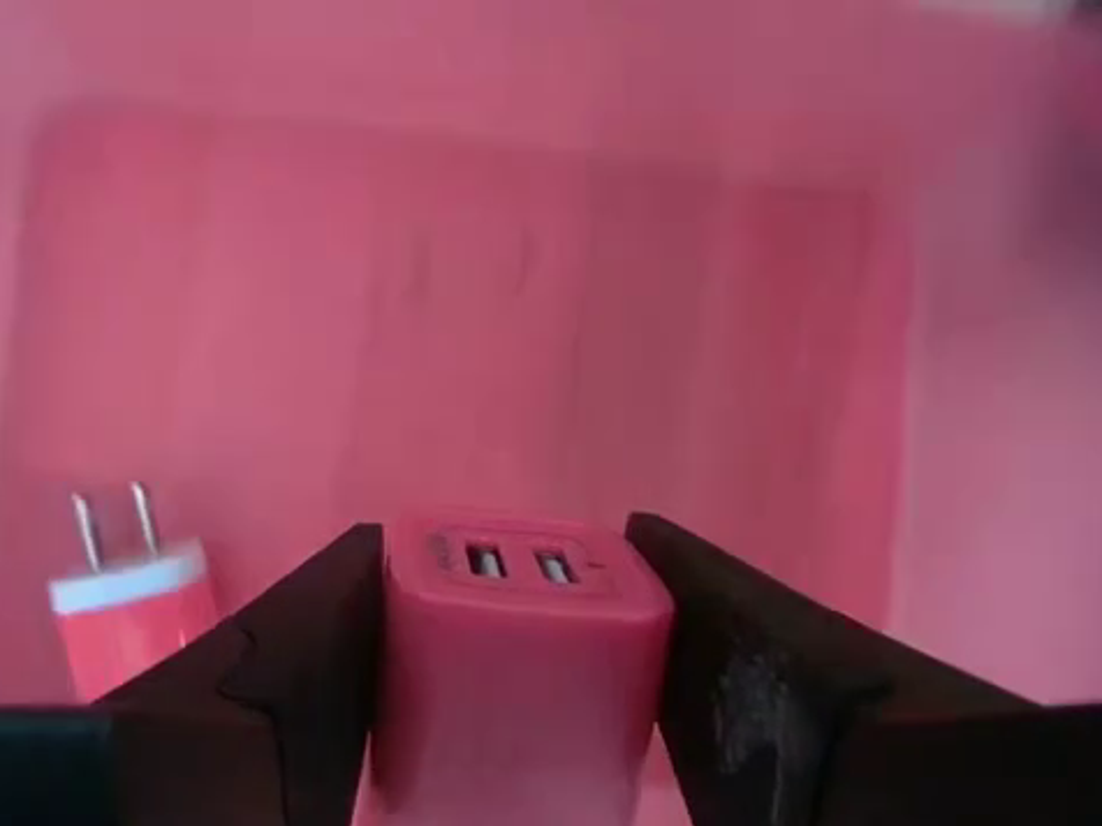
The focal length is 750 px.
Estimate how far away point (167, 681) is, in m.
0.061
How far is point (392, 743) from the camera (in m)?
0.083
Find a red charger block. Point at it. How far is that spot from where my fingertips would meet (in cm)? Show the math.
Where the fingertips would meet: at (512, 555), depth ≈ 11.0 cm
Red charger block: at (512, 660), depth ≈ 8.0 cm
Ahead = object depth − fingertip depth = 8.0 − 11.0 = -3.0 cm
Right of the fingertips ≈ -0.3 cm
Down from the fingertips ≈ 0.6 cm
Total distance = √(ahead² + right² + down²) = √((-3.0)² + (-0.3)² + 0.6²) = 3.1 cm
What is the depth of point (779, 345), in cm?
19.5
